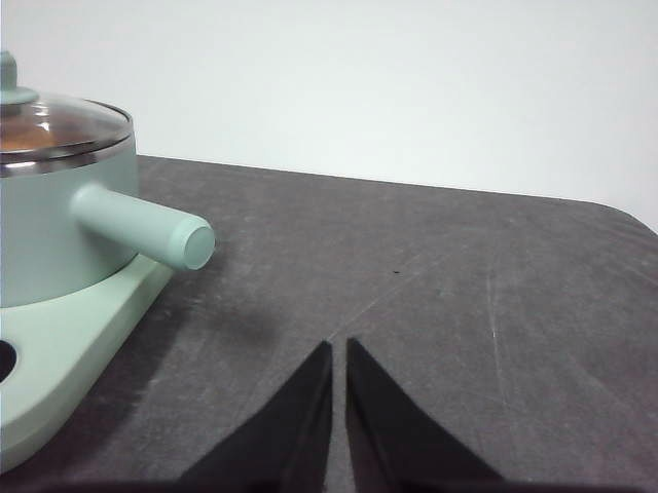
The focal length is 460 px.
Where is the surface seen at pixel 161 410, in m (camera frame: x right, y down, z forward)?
(-0.107, 0.101, 0.285)

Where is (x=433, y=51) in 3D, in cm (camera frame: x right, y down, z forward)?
(13.1, -26.3, 63.3)

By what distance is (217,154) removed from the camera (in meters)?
0.717

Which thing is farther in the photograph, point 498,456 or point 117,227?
point 498,456

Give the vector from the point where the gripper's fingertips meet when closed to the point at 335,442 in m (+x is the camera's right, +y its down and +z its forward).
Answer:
(-0.002, 0.088, 0.154)

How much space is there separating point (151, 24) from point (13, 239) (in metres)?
0.494

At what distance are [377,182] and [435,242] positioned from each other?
20.7 centimetres

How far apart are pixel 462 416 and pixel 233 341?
0.170 metres

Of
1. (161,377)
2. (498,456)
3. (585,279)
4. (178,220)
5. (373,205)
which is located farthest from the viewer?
(373,205)

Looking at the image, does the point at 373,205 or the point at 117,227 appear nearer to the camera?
the point at 117,227

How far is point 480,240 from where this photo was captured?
559mm

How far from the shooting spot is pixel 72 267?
0.932 ft

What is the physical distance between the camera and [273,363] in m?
0.333

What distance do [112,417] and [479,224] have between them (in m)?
0.477

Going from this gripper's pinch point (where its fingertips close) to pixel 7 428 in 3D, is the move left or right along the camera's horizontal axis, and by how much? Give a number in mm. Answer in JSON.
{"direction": "left", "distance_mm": 146}

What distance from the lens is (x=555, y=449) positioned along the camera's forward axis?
0.949 feet

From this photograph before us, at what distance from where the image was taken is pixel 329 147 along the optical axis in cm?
70.1

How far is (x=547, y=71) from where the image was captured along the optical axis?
633 millimetres

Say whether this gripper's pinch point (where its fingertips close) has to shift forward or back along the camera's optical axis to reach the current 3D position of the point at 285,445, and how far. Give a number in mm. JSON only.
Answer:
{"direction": "back", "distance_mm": 48}

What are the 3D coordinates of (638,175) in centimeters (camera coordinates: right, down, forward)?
(44.5, -10.3, 68.7)

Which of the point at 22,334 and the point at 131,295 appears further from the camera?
the point at 131,295

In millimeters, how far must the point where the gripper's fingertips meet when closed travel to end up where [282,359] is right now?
223

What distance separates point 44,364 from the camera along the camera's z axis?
0.770 feet

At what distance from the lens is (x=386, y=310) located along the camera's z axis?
0.405 m

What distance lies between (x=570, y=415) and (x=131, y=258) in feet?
1.055

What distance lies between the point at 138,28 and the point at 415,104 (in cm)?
40.0

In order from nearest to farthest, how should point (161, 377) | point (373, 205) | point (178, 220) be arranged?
1. point (178, 220)
2. point (161, 377)
3. point (373, 205)
